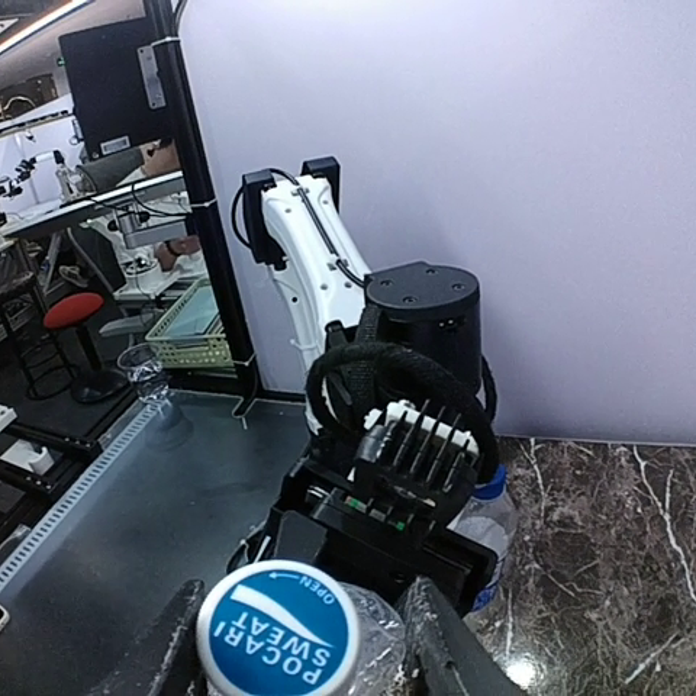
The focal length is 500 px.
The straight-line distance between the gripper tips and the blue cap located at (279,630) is 0.017 metres.
